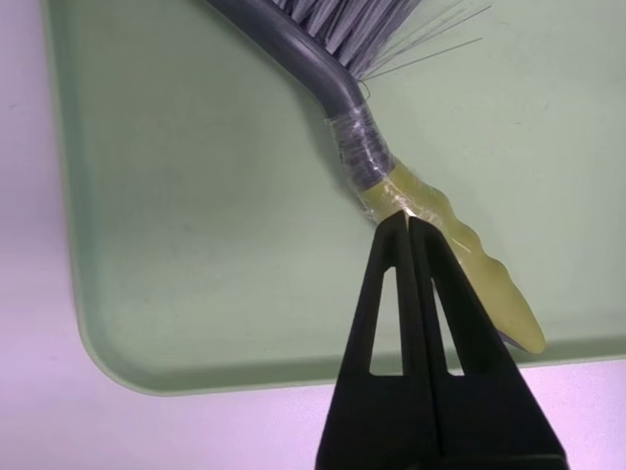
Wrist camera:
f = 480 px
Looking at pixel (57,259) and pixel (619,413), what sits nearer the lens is pixel (57,259).
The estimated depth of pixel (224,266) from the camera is twenty-one centimetres.
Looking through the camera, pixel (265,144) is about twenty-one centimetres away.
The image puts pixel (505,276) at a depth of twenty centimetres.
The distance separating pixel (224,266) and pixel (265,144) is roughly six centimetres.
